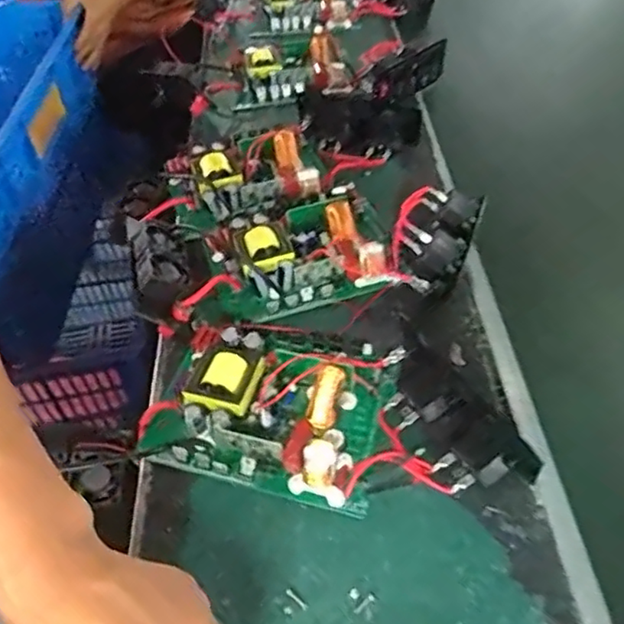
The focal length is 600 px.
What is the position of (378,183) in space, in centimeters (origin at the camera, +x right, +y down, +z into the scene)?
(7.6, -14.8, 68.7)

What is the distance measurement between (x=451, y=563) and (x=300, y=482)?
0.355 ft

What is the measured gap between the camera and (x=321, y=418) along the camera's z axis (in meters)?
0.420

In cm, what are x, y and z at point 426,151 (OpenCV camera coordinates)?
(13.3, -18.7, 69.1)

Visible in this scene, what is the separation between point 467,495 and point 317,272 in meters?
0.217

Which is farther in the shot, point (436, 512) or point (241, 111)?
point (241, 111)

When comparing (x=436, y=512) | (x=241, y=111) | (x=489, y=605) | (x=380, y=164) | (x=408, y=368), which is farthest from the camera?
(x=241, y=111)

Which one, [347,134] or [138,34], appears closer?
[347,134]

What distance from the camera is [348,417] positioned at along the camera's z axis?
453 millimetres

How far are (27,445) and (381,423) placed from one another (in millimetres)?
237

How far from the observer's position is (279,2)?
91.7cm

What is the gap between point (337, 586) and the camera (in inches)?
14.84

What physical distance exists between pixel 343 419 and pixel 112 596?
0.209 meters

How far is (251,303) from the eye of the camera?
0.533 meters

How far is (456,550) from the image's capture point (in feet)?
1.266

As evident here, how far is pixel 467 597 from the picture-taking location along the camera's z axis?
36.9cm

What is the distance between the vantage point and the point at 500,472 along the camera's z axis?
39.5 centimetres

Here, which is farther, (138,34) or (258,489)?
(138,34)

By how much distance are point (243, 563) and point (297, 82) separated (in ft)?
1.931

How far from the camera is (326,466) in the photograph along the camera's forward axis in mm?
402

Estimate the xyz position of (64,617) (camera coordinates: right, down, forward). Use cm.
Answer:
(-11.3, 13.9, 28.0)

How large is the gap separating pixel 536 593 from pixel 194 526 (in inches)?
8.59

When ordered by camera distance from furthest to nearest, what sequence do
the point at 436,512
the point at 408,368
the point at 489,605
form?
1. the point at 408,368
2. the point at 436,512
3. the point at 489,605
